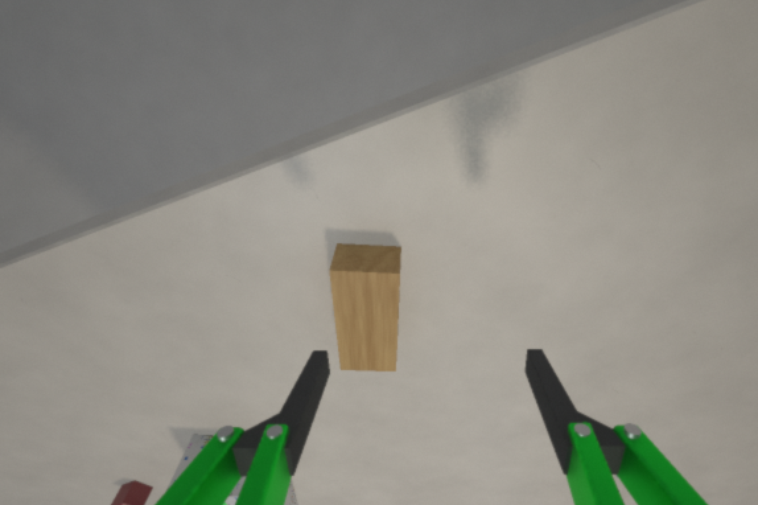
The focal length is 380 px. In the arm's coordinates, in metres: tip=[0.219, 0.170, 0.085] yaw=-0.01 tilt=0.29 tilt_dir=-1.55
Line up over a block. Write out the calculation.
Block: at (366, 306)
Spot straight below the gripper: (424, 236)
Offset right in the image ≈ -0.037 m
Offset up in the image ≈ -0.033 m
Image right, in the arm's axes = (cos(yaw), sin(yaw)) = (cos(-0.01), sin(-0.01)) = (1.000, -0.010)
Image up, in the arm's axes = (-sin(yaw), cos(yaw)) = (0.010, 1.000)
Move = offset right * image right + offset up * image up = -0.037 * (1.000, -0.010) + (-0.033) * (0.010, 1.000) = (-0.037, -0.033) m
New position = tip + move = (0.219, 0.170) + (-0.037, -0.033) = (0.182, 0.137) m
Length of the move = sqrt((-0.037)^2 + (-0.033)^2) = 0.050 m
Lined up before the move (within 0.02 m)? 0.050 >= 0.02, so no
